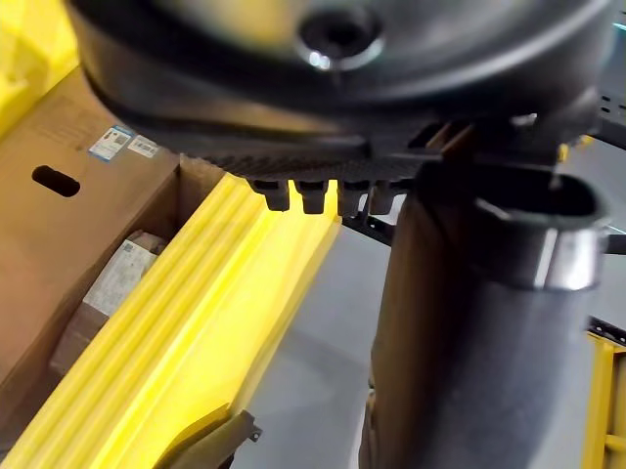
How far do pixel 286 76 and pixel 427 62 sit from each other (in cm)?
2.0

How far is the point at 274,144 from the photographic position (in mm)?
54

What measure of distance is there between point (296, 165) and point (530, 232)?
0.157 ft

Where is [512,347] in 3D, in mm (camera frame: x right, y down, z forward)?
(29, 15, 47)

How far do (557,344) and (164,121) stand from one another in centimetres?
7.5

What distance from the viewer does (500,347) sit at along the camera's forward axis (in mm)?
47

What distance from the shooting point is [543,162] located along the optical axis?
0.168 ft

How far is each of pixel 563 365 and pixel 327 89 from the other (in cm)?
5.8

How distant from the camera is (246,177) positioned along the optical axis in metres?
0.08

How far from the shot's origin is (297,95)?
0.04 m

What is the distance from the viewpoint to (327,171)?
7.4 cm

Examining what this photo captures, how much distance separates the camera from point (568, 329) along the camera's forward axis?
46 millimetres

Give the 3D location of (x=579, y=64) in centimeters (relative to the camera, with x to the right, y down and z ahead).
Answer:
(3.7, -2.8, 4.3)

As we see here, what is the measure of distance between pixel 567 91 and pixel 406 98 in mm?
26

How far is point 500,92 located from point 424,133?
12mm

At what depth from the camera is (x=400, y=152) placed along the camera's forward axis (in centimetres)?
5.6

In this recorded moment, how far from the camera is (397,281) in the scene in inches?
2.45

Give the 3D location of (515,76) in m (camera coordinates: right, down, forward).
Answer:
(0.027, -0.025, 0.042)
